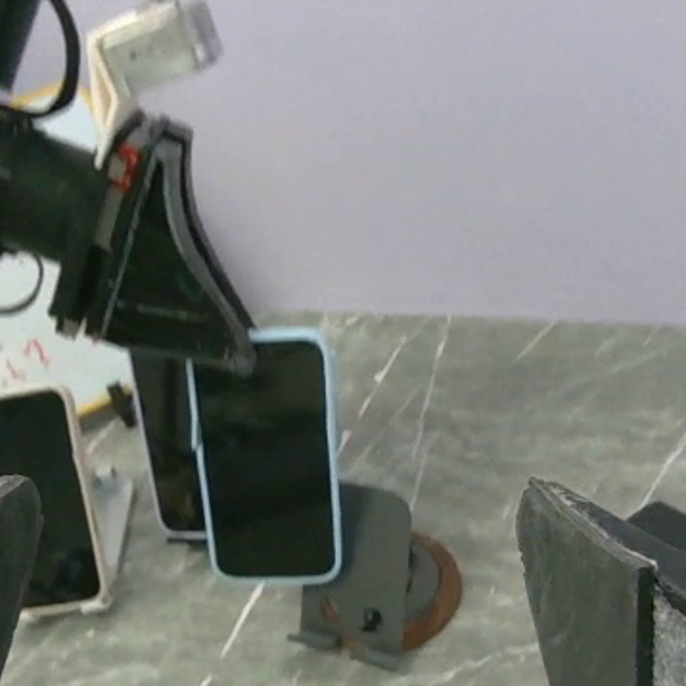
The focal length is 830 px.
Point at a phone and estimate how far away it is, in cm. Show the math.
Position in the image: (261, 411)
Endpoints: (197, 462), (335, 454)
Span in the image = √((335 − 197)² + (462 − 454)²) = 138 px
Real span ≈ 7.5 cm
Distance from the camera = focal length × real span / span in the image = 830 × 7.5 / 138 = 45.1 cm
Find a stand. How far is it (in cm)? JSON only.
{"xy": [368, 614], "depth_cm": 47.9}
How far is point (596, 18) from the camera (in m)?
0.548
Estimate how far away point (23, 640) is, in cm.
56.5
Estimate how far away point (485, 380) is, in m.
0.662
